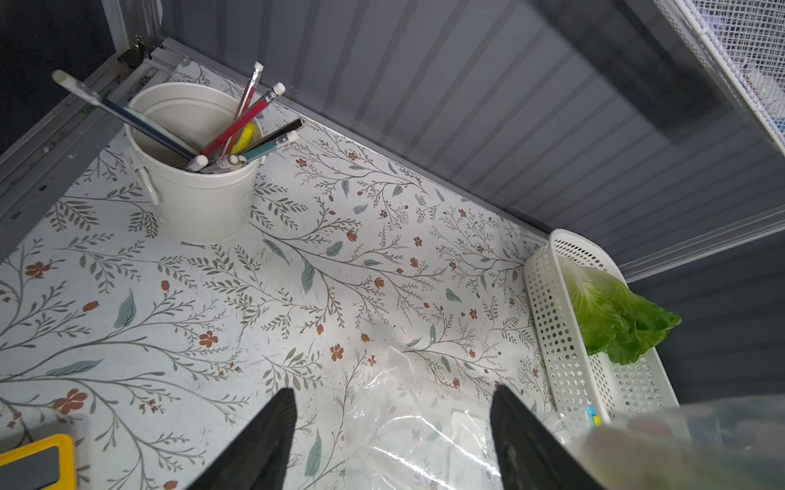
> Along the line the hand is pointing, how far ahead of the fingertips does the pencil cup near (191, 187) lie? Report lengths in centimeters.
15.1 cm
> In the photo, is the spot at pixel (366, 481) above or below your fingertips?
below
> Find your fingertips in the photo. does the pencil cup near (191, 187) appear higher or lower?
higher
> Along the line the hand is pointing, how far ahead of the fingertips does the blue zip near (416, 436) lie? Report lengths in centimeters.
12.8 cm
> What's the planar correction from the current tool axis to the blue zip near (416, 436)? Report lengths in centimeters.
right by 2.9 cm, down by 24.1 cm
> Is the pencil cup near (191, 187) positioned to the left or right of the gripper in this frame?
left
